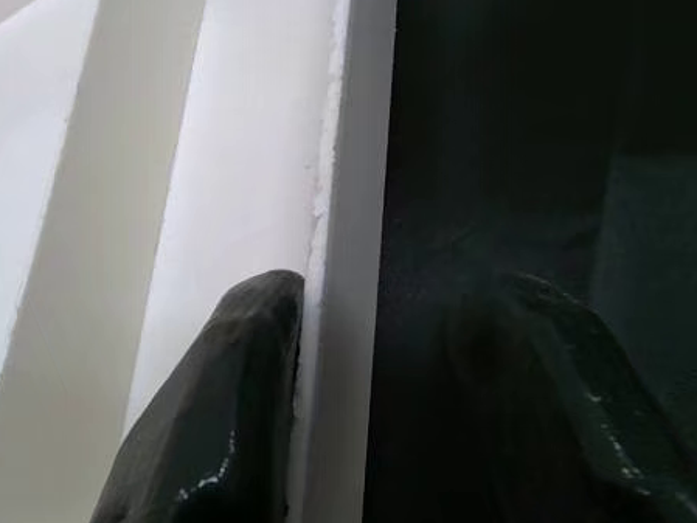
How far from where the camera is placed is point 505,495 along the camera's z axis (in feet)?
0.255

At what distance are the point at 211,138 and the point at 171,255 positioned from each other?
0.102 ft

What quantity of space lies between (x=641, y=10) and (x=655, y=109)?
0.073 ft

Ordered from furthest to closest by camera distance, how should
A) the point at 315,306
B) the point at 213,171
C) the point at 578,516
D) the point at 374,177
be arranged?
the point at 213,171
the point at 374,177
the point at 315,306
the point at 578,516

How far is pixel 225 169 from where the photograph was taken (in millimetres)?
150

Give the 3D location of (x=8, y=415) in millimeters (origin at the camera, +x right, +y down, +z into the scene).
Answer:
(-56, 25, 101)

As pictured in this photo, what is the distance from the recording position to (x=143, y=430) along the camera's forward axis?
0.210ft

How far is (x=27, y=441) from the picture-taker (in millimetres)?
101

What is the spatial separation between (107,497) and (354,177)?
6.7cm

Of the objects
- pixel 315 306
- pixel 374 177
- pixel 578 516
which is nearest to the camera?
pixel 578 516

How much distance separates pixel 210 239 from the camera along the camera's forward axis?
144 mm

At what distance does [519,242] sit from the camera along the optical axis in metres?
0.111

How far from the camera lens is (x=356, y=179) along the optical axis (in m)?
0.111

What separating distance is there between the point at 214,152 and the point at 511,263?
3.12 inches

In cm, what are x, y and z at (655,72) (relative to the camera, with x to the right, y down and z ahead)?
(5.6, -3.4, 11.6)

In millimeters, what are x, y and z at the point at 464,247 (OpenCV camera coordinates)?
(21, -2, 113)

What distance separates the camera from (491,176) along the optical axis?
11.7cm

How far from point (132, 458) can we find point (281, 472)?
17 millimetres

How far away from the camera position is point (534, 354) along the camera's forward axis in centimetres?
7.3

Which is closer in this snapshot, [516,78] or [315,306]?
[315,306]

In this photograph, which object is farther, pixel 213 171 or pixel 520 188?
pixel 213 171

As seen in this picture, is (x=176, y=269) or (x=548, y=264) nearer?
(x=548, y=264)

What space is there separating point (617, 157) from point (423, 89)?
3.9cm
